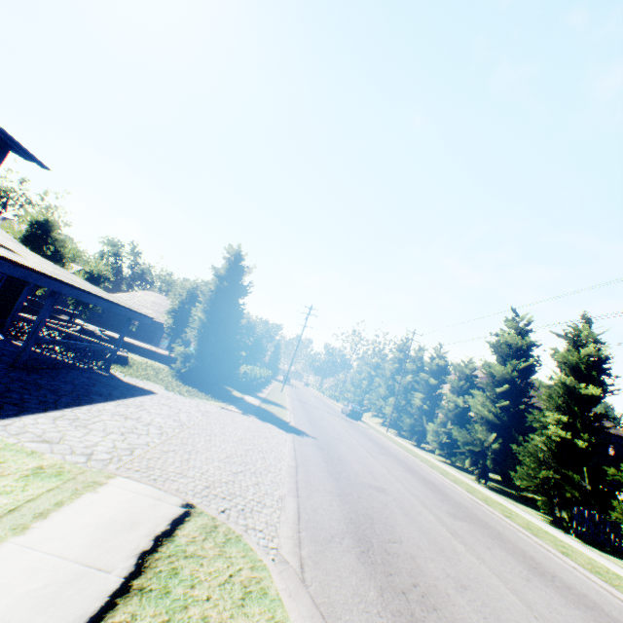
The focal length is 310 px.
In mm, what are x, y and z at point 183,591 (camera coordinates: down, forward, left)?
(2955, 3289, 1352)

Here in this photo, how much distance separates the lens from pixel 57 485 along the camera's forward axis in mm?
4496

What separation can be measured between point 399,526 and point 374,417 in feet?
134

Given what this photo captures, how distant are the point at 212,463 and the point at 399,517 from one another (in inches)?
201

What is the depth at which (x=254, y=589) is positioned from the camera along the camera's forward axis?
3676 millimetres

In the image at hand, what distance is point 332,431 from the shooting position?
20312mm

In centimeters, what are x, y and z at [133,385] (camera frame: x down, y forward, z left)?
(312, 1307, 745)

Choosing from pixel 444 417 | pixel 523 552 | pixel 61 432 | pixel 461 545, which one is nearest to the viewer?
pixel 61 432

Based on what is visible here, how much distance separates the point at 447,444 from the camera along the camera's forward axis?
83.8 ft

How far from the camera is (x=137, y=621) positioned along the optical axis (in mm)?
2785

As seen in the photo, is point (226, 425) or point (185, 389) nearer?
point (226, 425)

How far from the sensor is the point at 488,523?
11.0 m

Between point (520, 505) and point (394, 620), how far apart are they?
17831 mm

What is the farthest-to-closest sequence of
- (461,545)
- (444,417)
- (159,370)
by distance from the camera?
(444,417) → (159,370) → (461,545)

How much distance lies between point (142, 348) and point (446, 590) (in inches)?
1025

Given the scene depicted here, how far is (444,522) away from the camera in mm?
9234

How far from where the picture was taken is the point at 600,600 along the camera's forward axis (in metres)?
7.45

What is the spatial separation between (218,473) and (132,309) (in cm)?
955

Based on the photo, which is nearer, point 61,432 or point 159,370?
point 61,432

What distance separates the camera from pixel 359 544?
233 inches

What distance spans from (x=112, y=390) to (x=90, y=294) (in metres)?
3.45

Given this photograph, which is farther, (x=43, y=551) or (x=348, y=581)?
(x=348, y=581)

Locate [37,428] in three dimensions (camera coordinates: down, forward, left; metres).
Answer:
(2.29, 6.09, 5.35)
